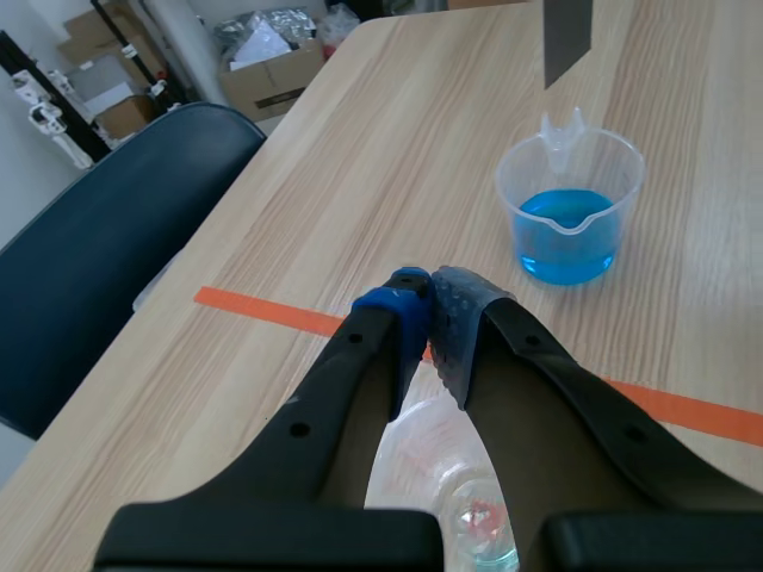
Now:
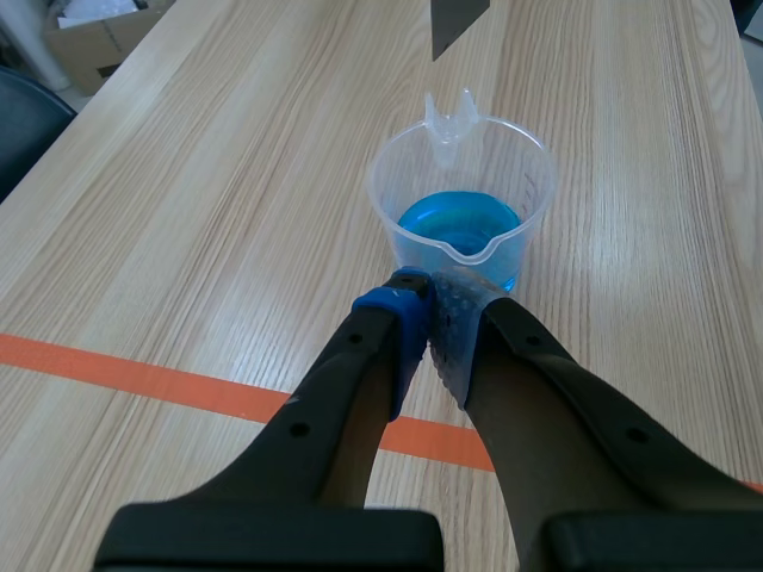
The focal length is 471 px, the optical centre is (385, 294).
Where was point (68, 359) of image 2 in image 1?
[267, 308]
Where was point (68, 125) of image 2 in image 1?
[261, 146]
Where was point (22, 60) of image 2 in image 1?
[199, 97]
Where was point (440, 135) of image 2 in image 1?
[553, 144]
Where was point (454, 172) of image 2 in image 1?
[564, 173]
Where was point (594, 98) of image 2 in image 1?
[703, 109]
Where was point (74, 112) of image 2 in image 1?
[265, 136]
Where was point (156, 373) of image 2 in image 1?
[328, 320]
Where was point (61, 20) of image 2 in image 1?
[232, 64]
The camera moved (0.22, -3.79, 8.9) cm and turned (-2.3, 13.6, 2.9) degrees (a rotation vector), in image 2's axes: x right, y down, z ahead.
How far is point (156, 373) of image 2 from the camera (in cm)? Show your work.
Match in image 1: (328, 320)
Lens distortion: small
Corrected for the turn = (328, 320) rotated by (2.3, -13.6, -2.9) degrees = (210, 308)
Shift in y = 308 - 373 = -65 px
Pixels from centre = 308 - 294 = 14 px
Depth = (focal length · move down - pixels from centre · move ahead) / shift = (471 · (-3.79) - 14 · 8.9) / (-65) = (-1785.09 - 124.6) / (-65) = -1909.69 / (-65) = 29.4 cm
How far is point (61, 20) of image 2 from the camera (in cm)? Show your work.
Match in image 1: (232, 64)
Lens distortion: small
Corrected for the turn = (232, 64) rotated by (2.3, -13.6, -2.9) degrees = (76, 22)
Shift in x = 76 - 61 = 15 px
Pixels from centre = 76 - 385 = -309 px
Depth = (focal length · move right - pixels from centre · move ahead) / shift = (471 · 0.22 - (-309) · 8.9) / 15 = (103.62 - (-2750.1)) / 15 = 2853.72 / 15 = 190.2 cm
